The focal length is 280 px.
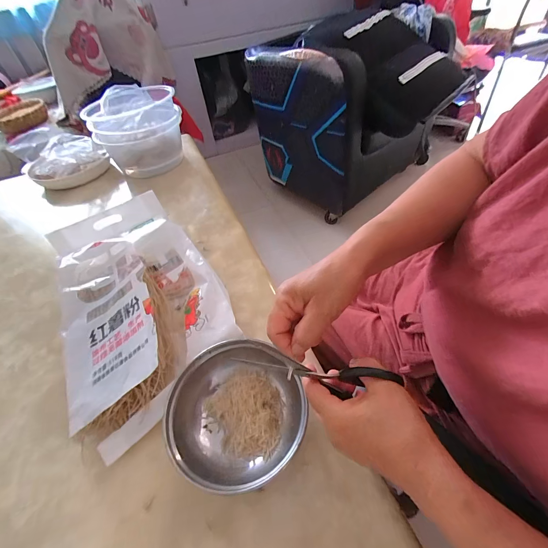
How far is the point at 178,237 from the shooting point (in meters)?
0.502

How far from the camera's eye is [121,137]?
0.664 meters

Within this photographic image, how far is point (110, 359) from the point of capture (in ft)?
1.146

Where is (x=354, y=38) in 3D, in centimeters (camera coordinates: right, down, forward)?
(28.4, -82.9, 99.9)

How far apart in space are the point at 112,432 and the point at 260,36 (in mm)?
1994

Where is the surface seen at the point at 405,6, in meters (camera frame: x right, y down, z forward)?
(0.539, -1.092, 1.159)

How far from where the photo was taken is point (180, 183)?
0.742 m

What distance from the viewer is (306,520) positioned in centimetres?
28.3

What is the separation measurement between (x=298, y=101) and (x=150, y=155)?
635 millimetres

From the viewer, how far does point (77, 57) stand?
3.930ft

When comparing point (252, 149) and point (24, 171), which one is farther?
point (252, 149)

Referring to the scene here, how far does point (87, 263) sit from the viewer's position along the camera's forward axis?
47.9 centimetres

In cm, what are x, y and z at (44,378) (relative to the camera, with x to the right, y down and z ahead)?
(-32.8, 15.0, 40.6)

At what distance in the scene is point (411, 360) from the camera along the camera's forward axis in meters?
0.355

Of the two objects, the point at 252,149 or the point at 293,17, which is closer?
the point at 293,17

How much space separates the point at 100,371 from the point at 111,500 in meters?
0.136

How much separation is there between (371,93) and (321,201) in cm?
52.9

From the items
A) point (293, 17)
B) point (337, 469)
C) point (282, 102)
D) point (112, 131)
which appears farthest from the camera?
point (293, 17)

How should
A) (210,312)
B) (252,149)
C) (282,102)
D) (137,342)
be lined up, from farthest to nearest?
(252,149) → (282,102) → (210,312) → (137,342)

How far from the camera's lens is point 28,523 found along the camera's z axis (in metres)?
0.298

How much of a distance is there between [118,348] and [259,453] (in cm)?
21.0

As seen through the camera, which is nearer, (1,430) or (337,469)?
(337,469)

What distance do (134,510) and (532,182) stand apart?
0.476 meters
